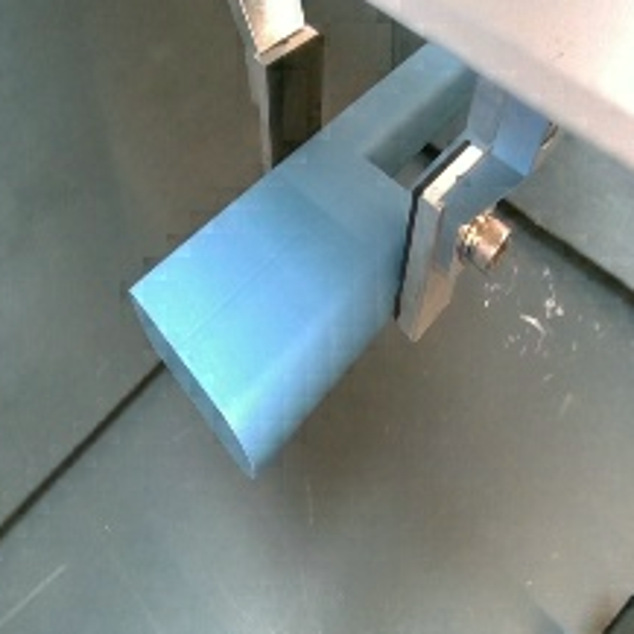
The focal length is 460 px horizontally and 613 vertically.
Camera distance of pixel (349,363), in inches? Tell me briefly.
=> From the lens, pixel (349,363) is about 5.4 inches away.
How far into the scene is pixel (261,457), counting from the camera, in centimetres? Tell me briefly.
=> The z-distance from the camera to pixel (261,457) is 12.1 centimetres.
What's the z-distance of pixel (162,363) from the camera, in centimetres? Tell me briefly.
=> The camera is separated from pixel (162,363) by 24.4 centimetres.
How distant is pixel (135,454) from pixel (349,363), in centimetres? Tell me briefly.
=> distance from pixel (349,363) to pixel (135,454) is roughly 13.7 centimetres
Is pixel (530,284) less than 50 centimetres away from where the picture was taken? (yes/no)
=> Yes.
